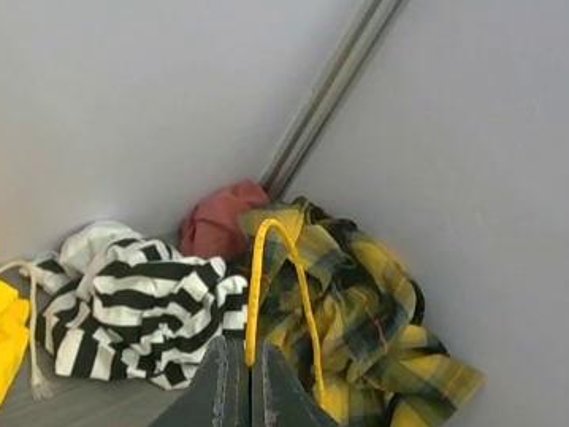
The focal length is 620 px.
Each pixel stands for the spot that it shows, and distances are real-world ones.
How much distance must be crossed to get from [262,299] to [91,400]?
0.20m

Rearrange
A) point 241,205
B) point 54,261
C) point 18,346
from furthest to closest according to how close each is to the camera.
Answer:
point 241,205, point 54,261, point 18,346

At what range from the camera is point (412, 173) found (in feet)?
2.32

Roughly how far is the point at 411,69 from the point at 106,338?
42.7cm

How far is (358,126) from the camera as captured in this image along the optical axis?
75.0cm

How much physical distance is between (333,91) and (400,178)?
128 mm

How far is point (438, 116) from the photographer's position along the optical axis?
0.68 m

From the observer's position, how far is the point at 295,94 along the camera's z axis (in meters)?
0.74

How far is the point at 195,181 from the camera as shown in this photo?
760mm

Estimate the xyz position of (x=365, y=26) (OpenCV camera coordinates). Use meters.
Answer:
(0.087, -0.200, 0.697)

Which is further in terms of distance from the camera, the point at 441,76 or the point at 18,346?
the point at 441,76

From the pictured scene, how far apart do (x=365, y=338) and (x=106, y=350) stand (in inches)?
10.19

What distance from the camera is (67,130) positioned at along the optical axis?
0.57 m

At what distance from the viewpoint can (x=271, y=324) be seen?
661mm

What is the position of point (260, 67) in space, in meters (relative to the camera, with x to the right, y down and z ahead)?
(-0.025, -0.151, 0.670)

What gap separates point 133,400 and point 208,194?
283 mm

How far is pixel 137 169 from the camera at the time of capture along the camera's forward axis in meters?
0.68

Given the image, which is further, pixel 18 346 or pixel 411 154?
pixel 411 154

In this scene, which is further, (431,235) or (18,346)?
(431,235)

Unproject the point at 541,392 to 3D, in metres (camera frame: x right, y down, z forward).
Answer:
(0.264, 0.184, 0.631)

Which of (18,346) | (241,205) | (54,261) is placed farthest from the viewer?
(241,205)

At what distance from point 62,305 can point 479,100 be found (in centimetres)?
47.5

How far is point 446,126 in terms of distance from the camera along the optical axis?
2.204ft
